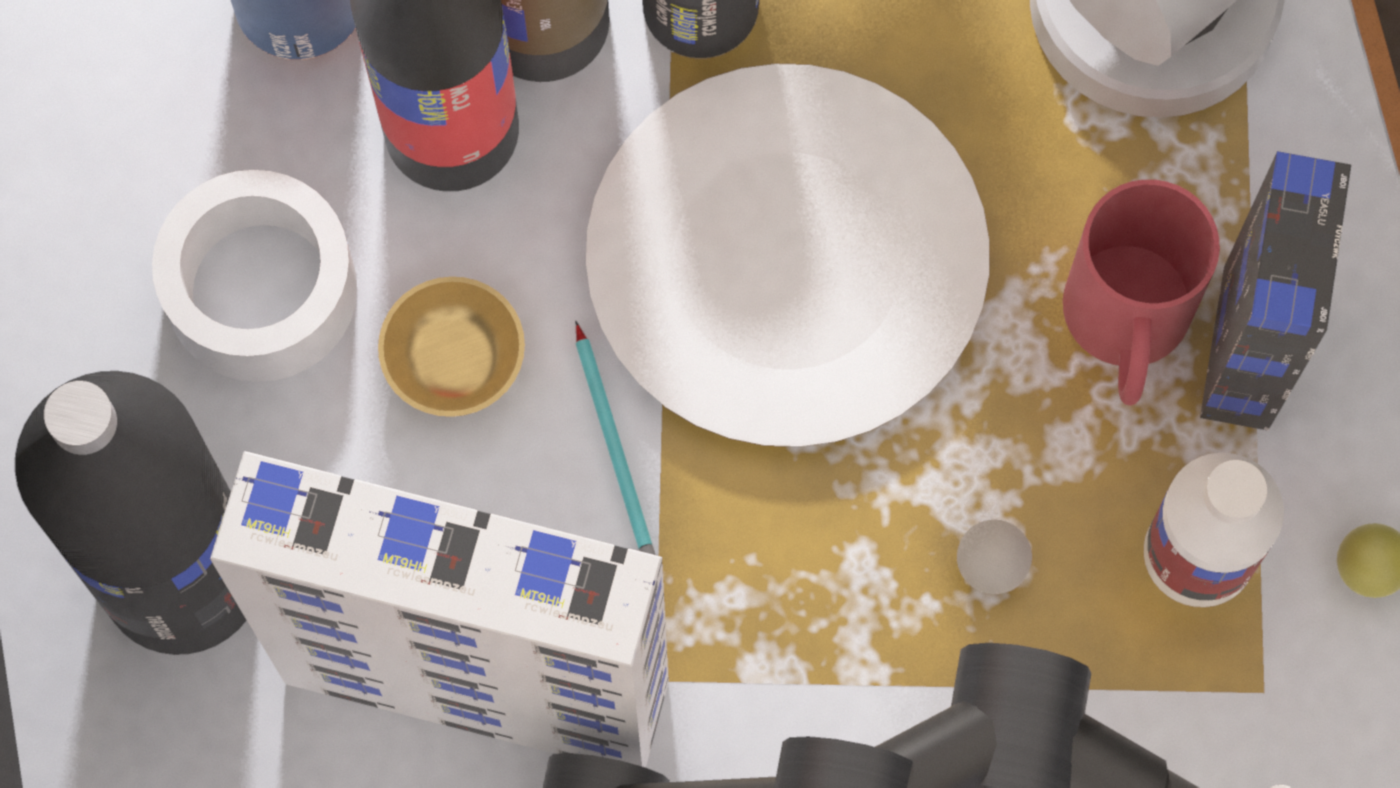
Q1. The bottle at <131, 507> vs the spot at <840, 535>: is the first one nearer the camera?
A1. yes

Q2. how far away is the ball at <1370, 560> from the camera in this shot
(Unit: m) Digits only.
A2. 1.8

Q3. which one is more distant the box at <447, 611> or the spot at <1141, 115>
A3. spot at <1141, 115>

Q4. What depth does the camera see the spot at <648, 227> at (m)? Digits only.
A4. 1.8

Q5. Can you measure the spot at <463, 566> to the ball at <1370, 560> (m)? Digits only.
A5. 0.5

